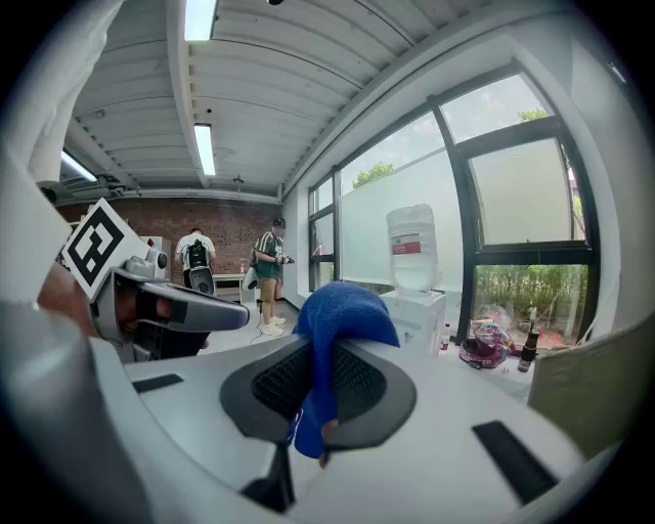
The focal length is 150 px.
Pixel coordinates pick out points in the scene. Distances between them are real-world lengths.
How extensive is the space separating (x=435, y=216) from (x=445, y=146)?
2.018 ft

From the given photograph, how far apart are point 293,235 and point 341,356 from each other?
325.8cm

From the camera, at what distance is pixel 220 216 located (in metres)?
3.19

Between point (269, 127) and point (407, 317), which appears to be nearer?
point (407, 317)

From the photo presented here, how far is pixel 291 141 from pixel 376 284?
2484 mm

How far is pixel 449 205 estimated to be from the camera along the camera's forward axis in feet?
3.42

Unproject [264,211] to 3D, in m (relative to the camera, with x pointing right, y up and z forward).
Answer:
(-1.612, 1.257, 3.757)

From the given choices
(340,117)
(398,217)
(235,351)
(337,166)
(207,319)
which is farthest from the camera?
(337,166)

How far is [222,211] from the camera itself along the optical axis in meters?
3.21

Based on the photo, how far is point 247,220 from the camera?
3.53m

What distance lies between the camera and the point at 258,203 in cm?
367.3

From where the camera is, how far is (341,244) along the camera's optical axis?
7.727ft

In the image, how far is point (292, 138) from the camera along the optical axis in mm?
2017

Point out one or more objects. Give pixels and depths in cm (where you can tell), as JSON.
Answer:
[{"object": "bowl", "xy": [481, 349]}, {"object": "dispenser", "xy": [417, 312], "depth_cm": 65.1}, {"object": "cloth", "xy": [333, 318], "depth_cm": 9.9}]

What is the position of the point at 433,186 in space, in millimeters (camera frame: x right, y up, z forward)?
(955, 654, 1148)

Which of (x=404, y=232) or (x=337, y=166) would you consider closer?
(x=404, y=232)

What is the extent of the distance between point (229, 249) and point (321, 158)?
2838mm

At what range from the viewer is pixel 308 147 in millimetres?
2276
